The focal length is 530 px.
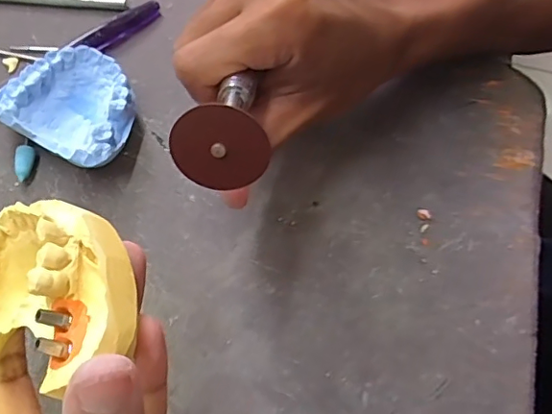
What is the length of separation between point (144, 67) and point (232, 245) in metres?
0.117

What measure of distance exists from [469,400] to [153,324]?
165mm

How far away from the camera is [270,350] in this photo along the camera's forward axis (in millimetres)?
252

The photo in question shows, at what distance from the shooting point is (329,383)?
25.2 centimetres

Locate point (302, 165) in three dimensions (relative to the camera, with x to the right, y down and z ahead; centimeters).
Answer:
(1.3, -2.2, 28.9)

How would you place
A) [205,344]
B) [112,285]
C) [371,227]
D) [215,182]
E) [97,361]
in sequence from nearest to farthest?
1. [97,361]
2. [112,285]
3. [215,182]
4. [205,344]
5. [371,227]

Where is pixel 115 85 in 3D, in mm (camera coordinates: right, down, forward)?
(-82, -62, 262)

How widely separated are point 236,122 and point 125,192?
4.64 inches

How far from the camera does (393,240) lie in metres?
0.284

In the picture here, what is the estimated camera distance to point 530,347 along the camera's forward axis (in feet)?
0.902

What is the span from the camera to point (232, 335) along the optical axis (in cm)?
25.1

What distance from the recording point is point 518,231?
0.301 m

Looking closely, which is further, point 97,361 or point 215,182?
point 215,182

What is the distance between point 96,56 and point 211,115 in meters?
0.130

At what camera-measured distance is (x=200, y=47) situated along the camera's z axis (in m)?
0.207

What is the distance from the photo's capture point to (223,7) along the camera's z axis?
216mm

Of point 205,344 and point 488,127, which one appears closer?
point 205,344

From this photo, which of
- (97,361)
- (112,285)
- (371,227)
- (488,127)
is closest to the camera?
(97,361)

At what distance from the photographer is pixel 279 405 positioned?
243 mm

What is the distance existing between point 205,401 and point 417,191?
15.2 cm

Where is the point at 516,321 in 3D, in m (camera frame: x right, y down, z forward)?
(0.110, 0.053, 0.279)

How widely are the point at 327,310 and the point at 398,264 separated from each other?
0.044m
